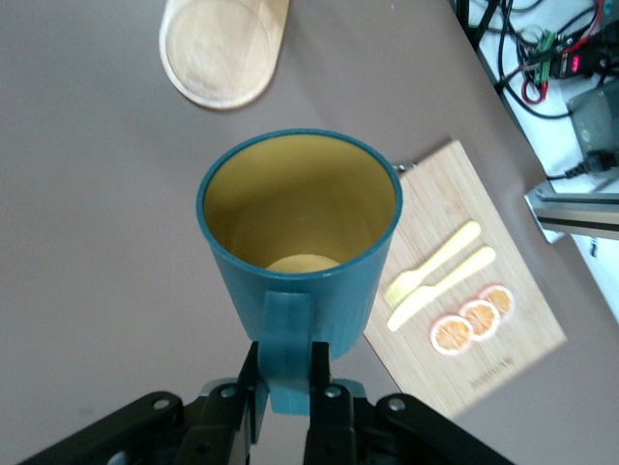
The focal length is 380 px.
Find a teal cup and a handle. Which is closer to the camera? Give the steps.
Teal cup: at (300, 205), depth ≈ 20.4 cm
Handle: at (485, 256), depth ≈ 50.0 cm
Depths: 20.4 < 50.0
Closer: teal cup
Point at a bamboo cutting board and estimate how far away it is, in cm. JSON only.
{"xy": [446, 196], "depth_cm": 48.9}
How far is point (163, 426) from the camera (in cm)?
10.5
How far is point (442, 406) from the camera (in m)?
0.53
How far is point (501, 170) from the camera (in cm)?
51.0
